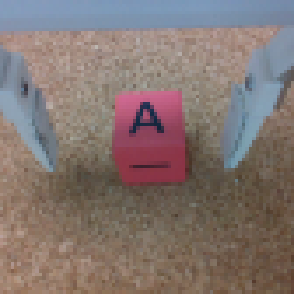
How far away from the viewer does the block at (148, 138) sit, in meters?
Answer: Around 0.165m.
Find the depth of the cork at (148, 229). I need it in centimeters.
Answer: Around 18.0cm.
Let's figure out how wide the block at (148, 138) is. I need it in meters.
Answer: Around 0.032m.
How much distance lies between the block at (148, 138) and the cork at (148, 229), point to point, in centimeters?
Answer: Around 4.7cm.
